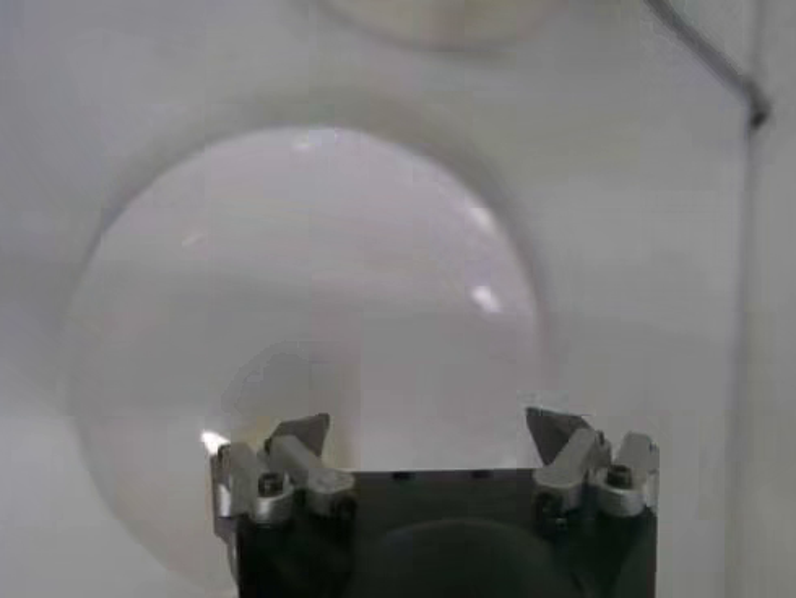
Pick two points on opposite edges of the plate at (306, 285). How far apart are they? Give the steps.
Real span ≈ 31.2 cm
Opposite edges: (79, 429), (510, 243)
Span in the image = sqrt((510 - 79)^2 + (429 - 243)^2) = 469 px
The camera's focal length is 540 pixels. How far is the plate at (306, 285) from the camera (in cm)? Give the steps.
Depth = focal length * real span / span in the image = 540 * 31.2 / 469 = 35.9 cm
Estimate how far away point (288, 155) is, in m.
0.367
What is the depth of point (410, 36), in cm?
40.5
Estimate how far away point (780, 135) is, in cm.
44.3
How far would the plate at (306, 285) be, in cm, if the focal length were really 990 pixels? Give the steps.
Depth = focal length * real span / span in the image = 990 * 31.2 / 469 = 65.9 cm
